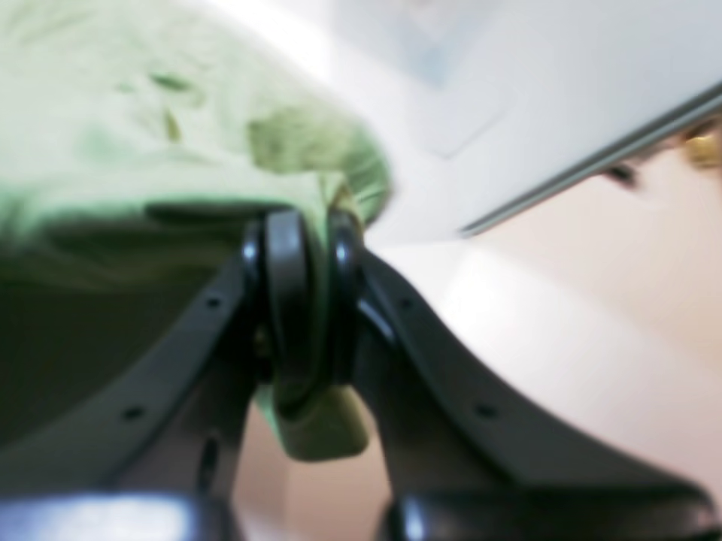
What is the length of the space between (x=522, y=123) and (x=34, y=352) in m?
0.447

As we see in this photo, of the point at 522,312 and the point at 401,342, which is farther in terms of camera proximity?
the point at 522,312

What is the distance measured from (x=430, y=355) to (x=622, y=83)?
1.225ft

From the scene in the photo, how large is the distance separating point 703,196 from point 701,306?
0.330 m

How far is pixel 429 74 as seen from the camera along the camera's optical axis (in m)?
0.548

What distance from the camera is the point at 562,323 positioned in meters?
0.510

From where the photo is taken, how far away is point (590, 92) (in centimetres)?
37.0

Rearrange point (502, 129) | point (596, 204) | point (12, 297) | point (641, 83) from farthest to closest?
point (596, 204), point (502, 129), point (641, 83), point (12, 297)

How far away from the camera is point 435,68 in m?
0.561

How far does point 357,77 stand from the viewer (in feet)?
1.549

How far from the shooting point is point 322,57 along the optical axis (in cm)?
45.4

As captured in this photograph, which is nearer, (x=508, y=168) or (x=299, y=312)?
(x=299, y=312)

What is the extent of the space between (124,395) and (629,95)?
0.401m

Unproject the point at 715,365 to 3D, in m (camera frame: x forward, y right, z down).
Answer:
(0.677, 0.529, 0.143)

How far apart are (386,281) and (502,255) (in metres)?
0.431

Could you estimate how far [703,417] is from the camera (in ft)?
1.981

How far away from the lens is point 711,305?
0.751 meters

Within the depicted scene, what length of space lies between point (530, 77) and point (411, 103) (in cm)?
13.3

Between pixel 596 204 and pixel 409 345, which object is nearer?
pixel 409 345

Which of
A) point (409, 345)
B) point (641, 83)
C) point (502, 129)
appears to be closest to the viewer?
point (409, 345)

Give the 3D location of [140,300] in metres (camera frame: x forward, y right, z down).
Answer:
(0.244, -0.138, 0.019)

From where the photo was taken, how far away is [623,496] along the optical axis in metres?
0.042

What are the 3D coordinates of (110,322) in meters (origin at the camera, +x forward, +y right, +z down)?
(0.231, -0.150, 0.031)
